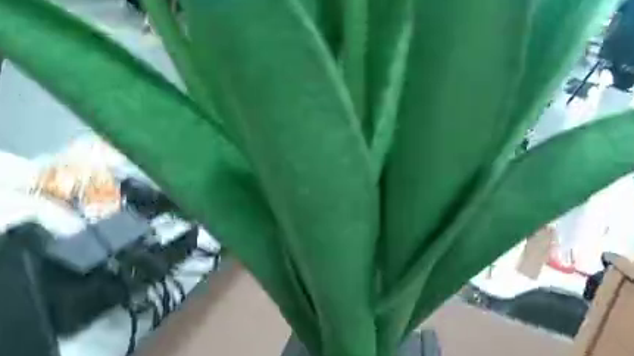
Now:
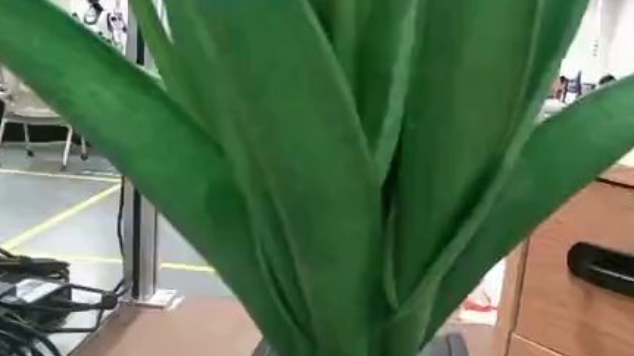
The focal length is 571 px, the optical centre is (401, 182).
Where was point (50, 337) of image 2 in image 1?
[177, 275]
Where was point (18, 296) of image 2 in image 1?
[155, 235]
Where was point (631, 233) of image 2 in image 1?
out of view
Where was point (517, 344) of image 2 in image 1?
out of view
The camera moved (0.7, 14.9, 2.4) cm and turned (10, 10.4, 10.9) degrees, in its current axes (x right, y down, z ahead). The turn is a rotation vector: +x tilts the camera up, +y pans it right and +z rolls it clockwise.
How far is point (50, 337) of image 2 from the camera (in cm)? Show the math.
Match in image 1: (177, 275)
Lens distortion: small
With the camera's turn undone = (177, 275) rotated by (-10, -10.4, -10.9) degrees = (66, 454)
Disparity in y = 454 - 337 = 117 px
Pixels from centre = 454 - 182 = 272 px
Depth = (focal length * move down - pixels from centre * move ahead) / disparity = (571 * 14.9 - 272 * 2.4) / 117 = (8507.9 - 652.8) / 117 = 7855.1 / 117 = 67.1 cm
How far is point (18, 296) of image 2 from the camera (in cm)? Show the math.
Match in image 1: (155, 235)
Lens distortion: small
With the camera's turn undone = (155, 235) rotated by (-10, -10.4, -10.9) degrees = (34, 413)
Disparity in y = 413 - 296 = 117 px
Pixels from centre = 413 - 182 = 231 px
Depth = (focal length * move down - pixels from centre * move ahead) / disparity = (571 * 14.9 - 231 * 2.4) / 117 = (8507.9 - 554.4) / 117 = 7953.5 / 117 = 68.0 cm
